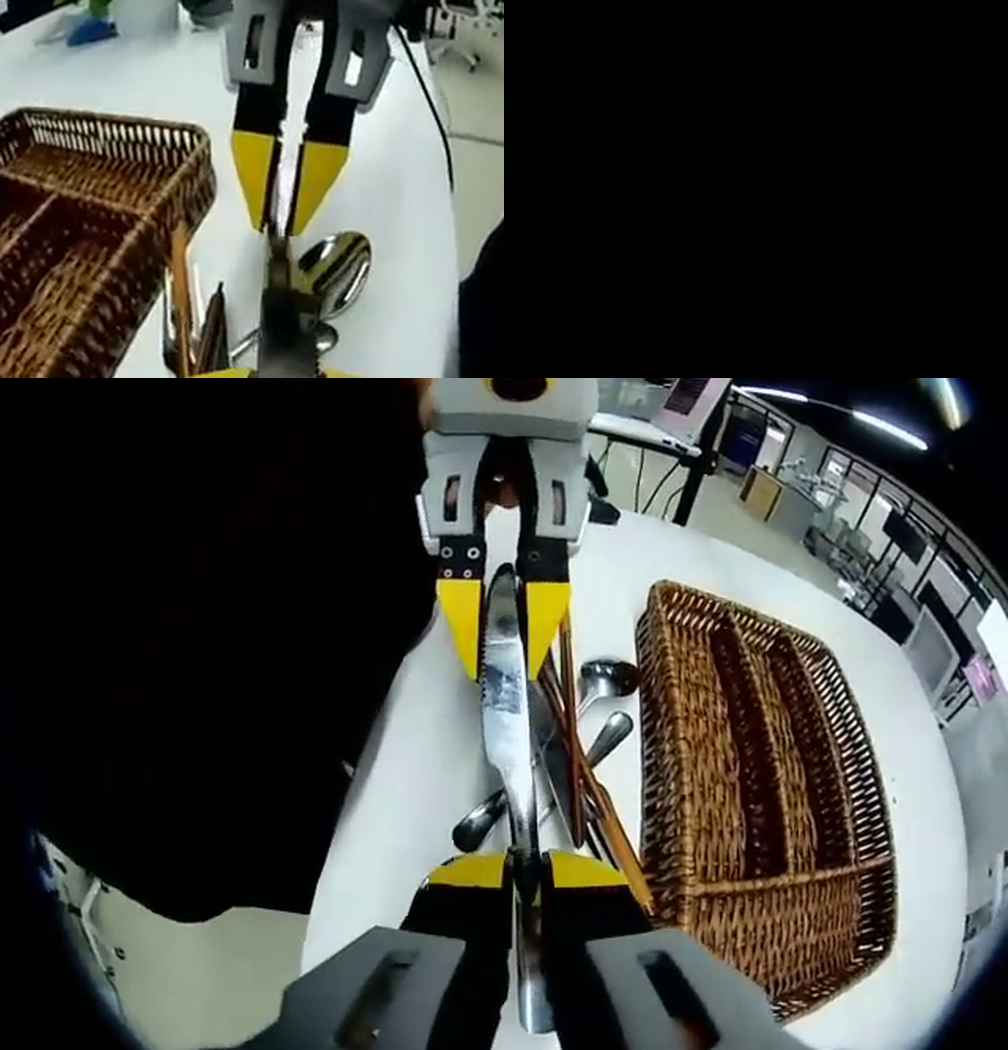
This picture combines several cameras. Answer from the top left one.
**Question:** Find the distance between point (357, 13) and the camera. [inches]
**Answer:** about 6.5 in

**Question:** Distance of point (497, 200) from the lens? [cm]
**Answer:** about 132.3 cm

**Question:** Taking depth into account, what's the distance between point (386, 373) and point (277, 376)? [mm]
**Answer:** about 115 mm

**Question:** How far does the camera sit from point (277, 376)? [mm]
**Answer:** about 101 mm

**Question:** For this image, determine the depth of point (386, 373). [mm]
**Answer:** about 183 mm

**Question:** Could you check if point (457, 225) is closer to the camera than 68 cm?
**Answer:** no

